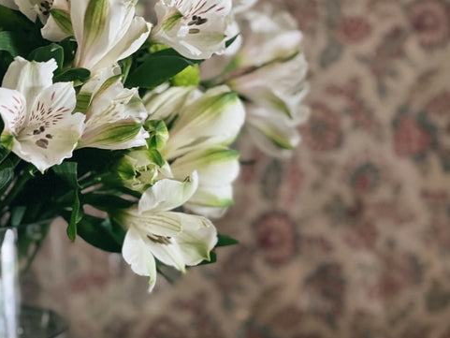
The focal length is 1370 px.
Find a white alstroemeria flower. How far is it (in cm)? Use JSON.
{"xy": [37, 113], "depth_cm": 62.8}
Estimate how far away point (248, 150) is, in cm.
101.5
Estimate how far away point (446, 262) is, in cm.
101.3
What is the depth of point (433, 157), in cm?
99.7
